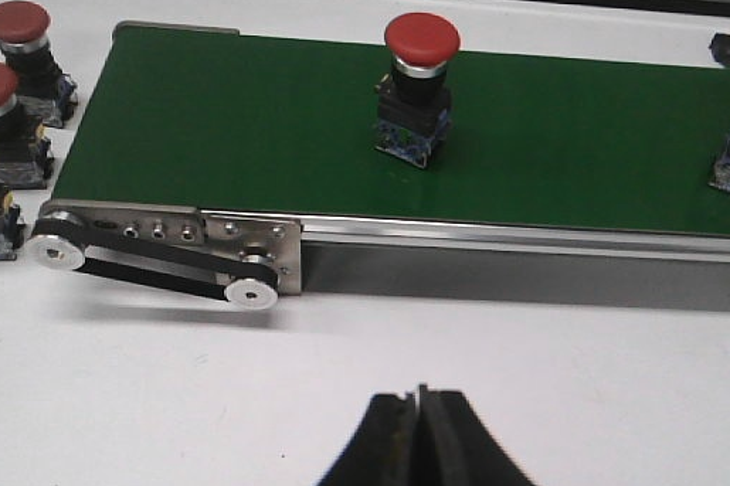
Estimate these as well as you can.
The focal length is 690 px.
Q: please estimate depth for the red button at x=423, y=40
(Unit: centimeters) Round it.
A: 34
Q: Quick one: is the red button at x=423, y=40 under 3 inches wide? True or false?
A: True.
